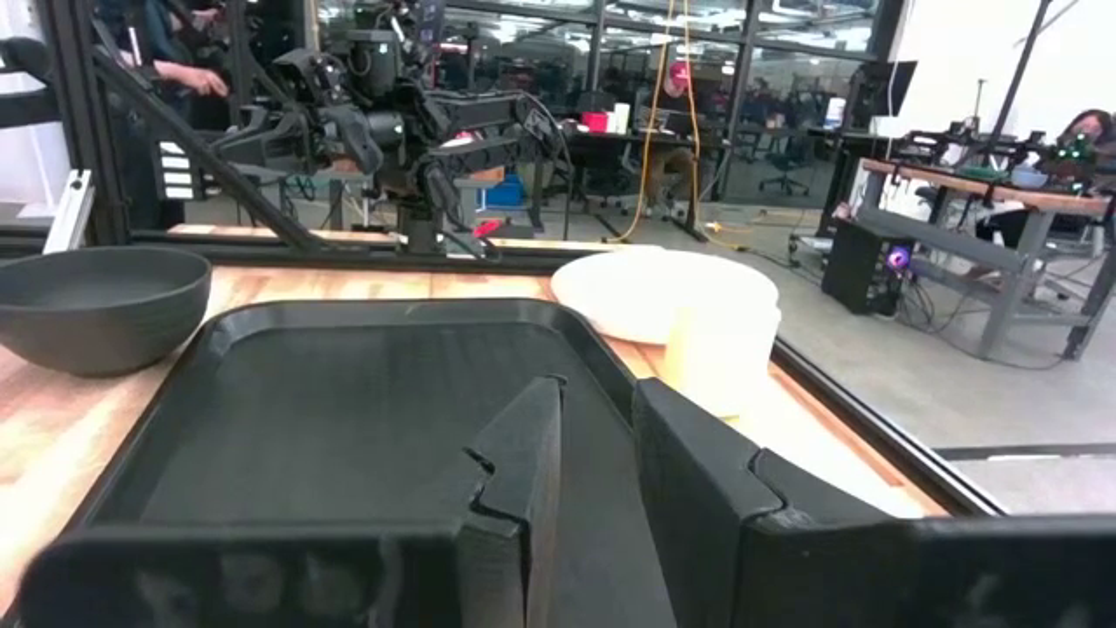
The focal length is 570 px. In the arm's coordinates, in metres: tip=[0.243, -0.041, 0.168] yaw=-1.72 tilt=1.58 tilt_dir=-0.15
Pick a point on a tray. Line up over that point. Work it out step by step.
Tray: pixel (349, 402)
Going straight down, the gripper lands: below the picture
Error right in the picture: about -0.156 m
Error up in the picture: about 0.289 m
Picture right, in the arm's axes = (cos(yaw), sin(yaw)) = (cos(-1.72), sin(-1.72)) = (-0.149, -0.989)
Picture up, in the arm's axes = (-sin(yaw), cos(yaw)) = (0.989, -0.149)
Move = error right * picture right + error up * picture up = -0.156 * (-0.149, -0.989) + 0.289 * (0.989, -0.149) = (0.309, 0.111) m
New position = tip + move = (0.243, -0.041) + (0.309, 0.111) = (0.552, 0.070) m
Distance to move = sqrt(0.309^2 + 0.111^2) = 0.328 m
Already lined up (within 0.02 m)? 0.328 >= 0.02, so no
